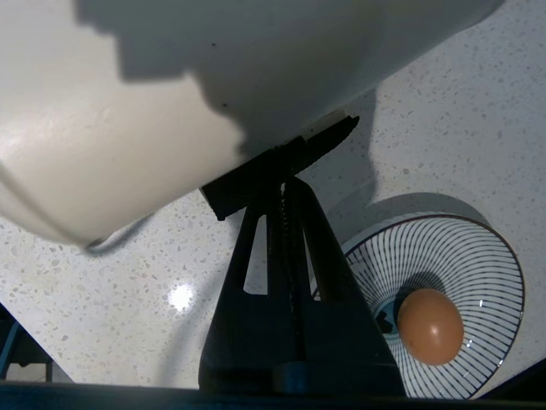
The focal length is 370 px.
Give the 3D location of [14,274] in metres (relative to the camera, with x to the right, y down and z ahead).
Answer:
(-0.158, 0.042, 0.216)

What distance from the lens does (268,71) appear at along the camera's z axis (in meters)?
0.065

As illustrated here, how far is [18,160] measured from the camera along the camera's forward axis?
5.8 centimetres

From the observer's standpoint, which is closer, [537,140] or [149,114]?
[149,114]

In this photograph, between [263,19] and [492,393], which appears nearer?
[263,19]

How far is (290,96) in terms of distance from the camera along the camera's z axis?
70 mm

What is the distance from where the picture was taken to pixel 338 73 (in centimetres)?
7.1

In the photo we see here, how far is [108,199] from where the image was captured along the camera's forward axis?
0.068m

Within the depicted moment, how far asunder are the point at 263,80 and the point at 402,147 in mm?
217

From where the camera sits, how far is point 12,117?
2.18 inches

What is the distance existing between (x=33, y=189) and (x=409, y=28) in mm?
75

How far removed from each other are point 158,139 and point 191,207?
0.564ft

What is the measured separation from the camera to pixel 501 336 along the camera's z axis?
11.94 inches

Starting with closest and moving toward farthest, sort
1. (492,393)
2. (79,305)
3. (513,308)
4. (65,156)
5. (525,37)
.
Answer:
(65,156), (79,305), (525,37), (513,308), (492,393)

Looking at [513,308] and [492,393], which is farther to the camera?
[492,393]

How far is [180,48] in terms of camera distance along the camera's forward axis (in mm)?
59

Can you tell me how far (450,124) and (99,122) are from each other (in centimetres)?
26.1

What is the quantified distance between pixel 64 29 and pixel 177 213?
0.182 meters

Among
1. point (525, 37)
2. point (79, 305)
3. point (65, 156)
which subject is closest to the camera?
point (65, 156)

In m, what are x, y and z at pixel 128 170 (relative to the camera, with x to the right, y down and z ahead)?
(-0.026, -0.006, 0.066)

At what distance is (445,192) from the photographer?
0.936ft

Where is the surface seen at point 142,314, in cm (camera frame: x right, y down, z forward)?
(-8.8, 7.4, 24.5)
